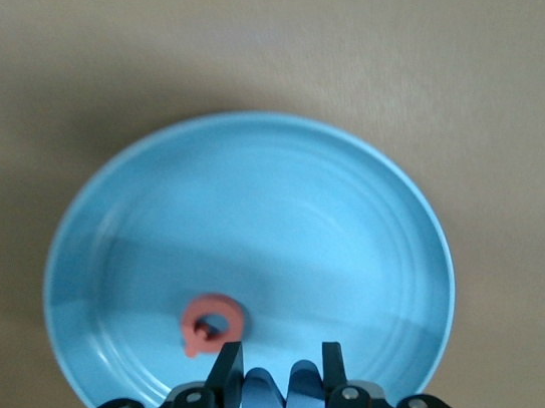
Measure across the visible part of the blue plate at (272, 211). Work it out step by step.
True size ≈ 18.5 cm
Edges: (47, 265), (448, 253)
Size in pixels = sqrt((448 - 47)^2 + (265 - 253)^2) = 401 px
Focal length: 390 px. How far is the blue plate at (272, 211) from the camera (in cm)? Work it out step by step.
Depth = focal length * true size / size in pixels = 390 * 18.5 / 401 = 18.0 cm
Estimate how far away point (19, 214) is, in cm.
18.8
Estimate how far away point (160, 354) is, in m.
0.211
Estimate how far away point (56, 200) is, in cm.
18.8
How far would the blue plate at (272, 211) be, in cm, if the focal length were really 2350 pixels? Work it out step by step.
Depth = focal length * true size / size in pixels = 2350 * 18.5 / 401 = 108.4 cm
